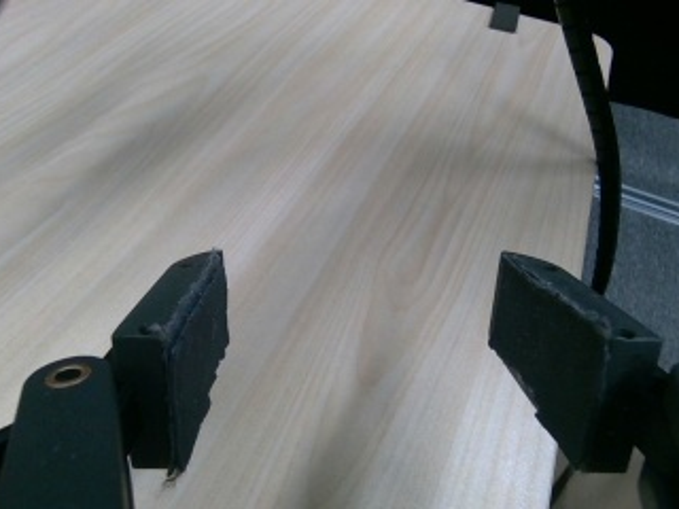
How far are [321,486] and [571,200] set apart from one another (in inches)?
7.50

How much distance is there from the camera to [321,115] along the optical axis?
272mm

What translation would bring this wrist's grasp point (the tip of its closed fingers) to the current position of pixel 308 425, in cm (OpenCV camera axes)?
(-1.6, 5.2, 4.6)

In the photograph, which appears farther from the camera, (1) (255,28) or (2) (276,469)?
(1) (255,28)

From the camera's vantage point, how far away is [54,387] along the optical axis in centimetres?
6.2

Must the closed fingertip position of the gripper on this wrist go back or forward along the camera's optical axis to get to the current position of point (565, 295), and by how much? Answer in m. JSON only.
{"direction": "back", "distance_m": 0.032}

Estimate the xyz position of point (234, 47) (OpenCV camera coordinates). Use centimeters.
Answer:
(-7.2, -14.2, 31.1)

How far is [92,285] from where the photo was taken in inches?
7.34

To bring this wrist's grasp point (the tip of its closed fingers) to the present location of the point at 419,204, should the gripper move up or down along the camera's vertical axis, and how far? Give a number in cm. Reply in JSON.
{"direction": "up", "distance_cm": 3.3}

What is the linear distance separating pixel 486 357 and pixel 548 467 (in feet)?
0.140

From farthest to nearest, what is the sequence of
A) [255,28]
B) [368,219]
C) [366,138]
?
[255,28] → [366,138] → [368,219]

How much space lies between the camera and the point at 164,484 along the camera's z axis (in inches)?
5.66

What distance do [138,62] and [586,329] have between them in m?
0.306

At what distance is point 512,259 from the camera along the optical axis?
98 mm

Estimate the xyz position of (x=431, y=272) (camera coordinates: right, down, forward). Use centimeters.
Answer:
(4.1, 0.8, 20.7)

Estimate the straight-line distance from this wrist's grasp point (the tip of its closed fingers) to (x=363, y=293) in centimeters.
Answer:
8.3

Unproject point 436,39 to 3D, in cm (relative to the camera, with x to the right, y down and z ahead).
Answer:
(7.1, -16.0, 34.5)

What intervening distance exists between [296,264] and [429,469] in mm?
97

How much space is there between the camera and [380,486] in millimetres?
150

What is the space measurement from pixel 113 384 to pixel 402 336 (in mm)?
135

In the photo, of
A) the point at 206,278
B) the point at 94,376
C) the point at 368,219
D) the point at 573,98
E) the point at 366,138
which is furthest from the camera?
the point at 573,98

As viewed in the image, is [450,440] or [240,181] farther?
[240,181]

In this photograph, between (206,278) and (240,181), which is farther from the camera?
(240,181)

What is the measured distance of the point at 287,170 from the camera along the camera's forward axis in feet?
0.788

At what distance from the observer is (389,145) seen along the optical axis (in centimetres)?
26.0

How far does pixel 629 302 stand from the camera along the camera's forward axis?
1025 mm

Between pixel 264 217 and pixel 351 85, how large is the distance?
0.125 m
